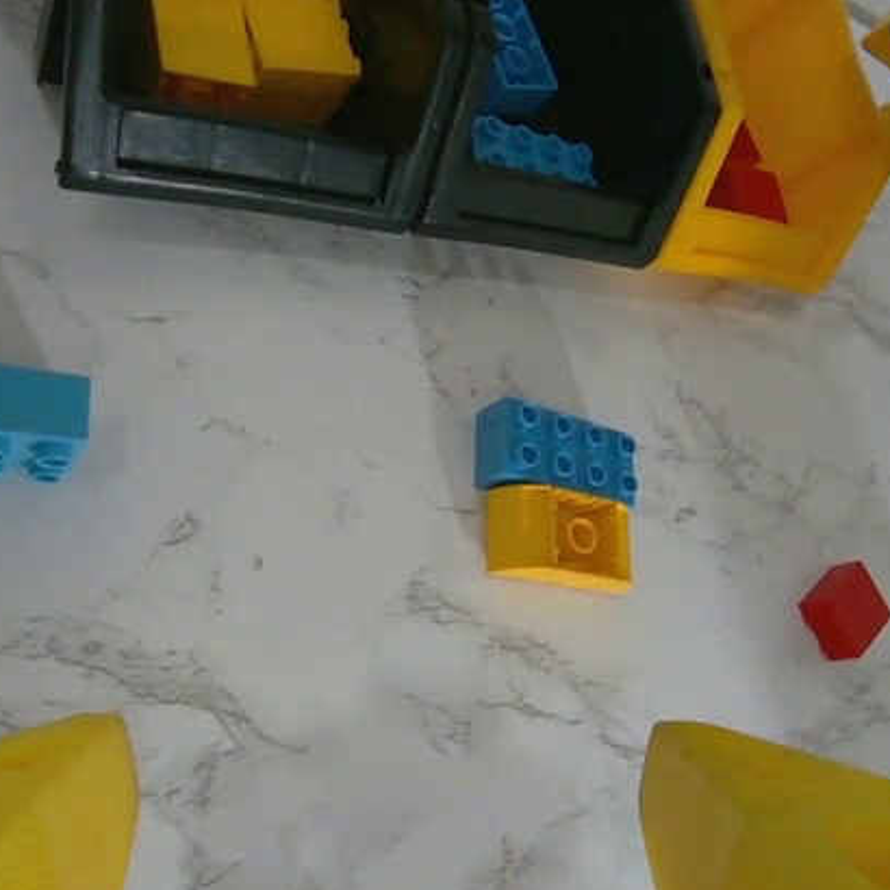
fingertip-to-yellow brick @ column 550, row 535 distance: 220 millimeters
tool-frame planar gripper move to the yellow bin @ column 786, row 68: right by 192 millimeters / up by 52 millimeters
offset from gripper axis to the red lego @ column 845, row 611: right by 207 millimeters / down by 163 millimeters
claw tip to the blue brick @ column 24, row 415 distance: 164 millimeters
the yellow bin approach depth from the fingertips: 400 millimeters
